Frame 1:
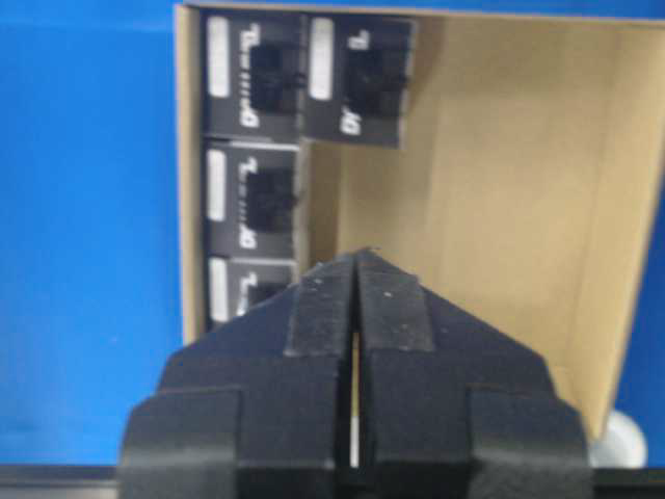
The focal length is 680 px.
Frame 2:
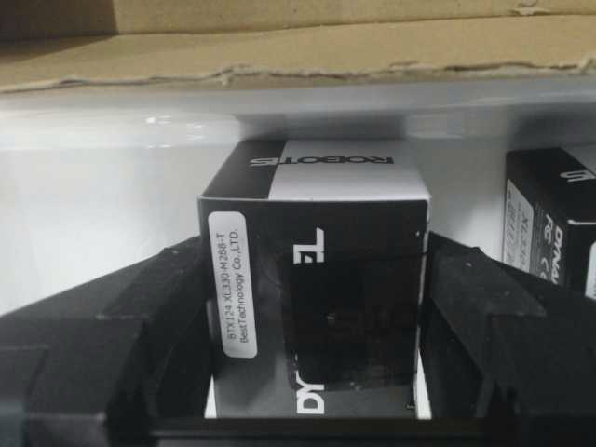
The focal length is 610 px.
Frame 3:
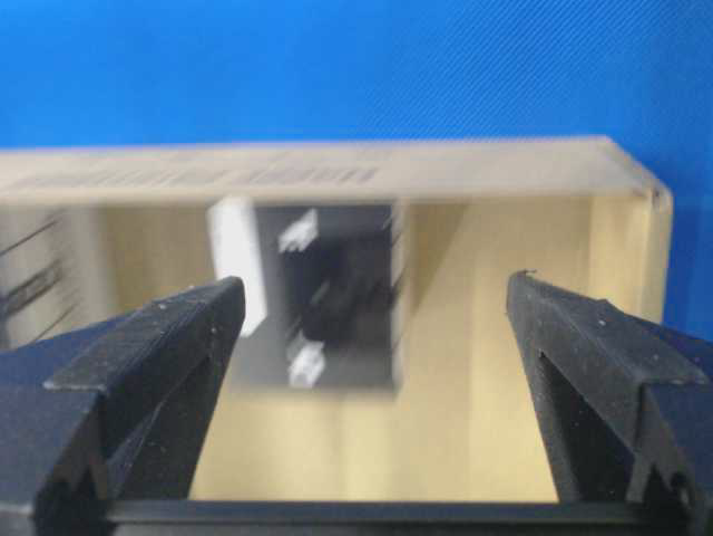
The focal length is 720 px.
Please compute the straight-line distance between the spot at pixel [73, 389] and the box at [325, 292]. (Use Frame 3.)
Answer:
0.106 m.
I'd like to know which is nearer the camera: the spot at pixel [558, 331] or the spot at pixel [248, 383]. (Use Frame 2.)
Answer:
The spot at pixel [558, 331].
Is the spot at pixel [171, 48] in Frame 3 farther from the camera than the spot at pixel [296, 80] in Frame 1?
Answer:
Nope.
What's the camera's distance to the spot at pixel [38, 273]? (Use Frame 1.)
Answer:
0.425 m.
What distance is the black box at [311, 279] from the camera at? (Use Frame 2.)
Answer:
0.130 m.
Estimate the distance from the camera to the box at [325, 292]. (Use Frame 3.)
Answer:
0.191 m.
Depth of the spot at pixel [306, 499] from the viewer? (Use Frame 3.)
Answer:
0.285 m.
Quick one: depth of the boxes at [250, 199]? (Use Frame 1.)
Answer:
0.338 m.
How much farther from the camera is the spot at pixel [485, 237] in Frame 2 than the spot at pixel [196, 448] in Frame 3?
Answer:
0.044 m.
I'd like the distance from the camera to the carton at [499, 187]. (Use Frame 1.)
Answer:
0.380 m.
